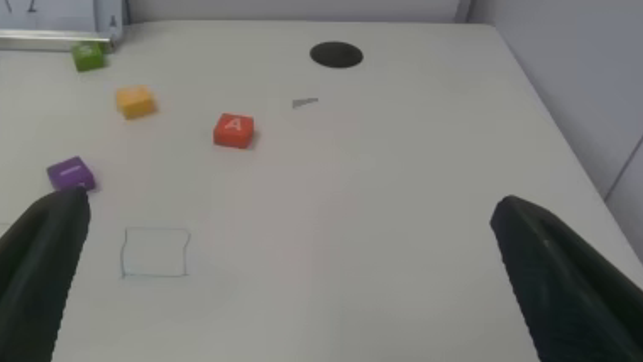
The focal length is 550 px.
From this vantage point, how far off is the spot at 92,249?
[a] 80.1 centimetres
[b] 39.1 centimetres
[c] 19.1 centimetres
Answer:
b
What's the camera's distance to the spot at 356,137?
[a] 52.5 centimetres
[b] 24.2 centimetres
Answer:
a
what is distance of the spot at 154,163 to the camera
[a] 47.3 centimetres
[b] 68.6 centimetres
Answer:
a
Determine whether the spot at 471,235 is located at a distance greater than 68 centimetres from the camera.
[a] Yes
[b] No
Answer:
b
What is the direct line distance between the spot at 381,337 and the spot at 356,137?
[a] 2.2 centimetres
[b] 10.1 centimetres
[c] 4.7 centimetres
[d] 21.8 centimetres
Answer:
d
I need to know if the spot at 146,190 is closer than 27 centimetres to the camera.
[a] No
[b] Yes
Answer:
a
